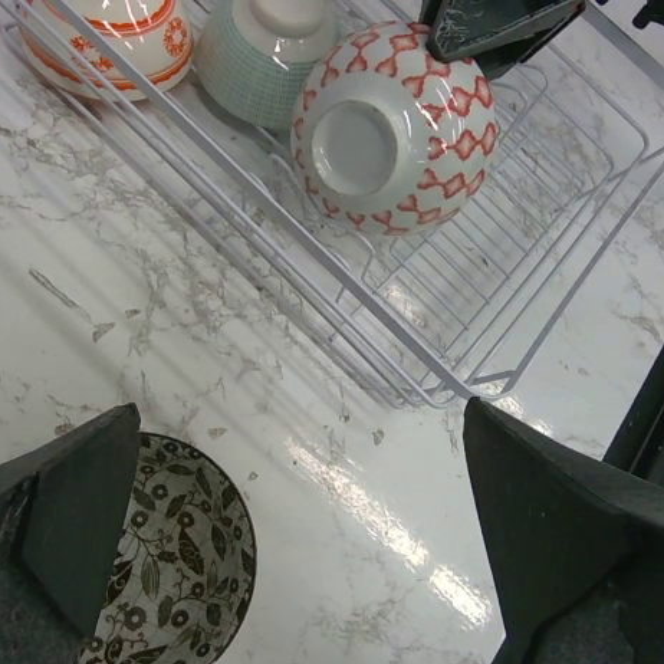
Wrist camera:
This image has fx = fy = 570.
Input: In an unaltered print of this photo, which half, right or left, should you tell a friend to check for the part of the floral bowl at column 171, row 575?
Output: Left.
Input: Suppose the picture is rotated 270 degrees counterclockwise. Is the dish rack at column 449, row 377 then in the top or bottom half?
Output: Bottom.
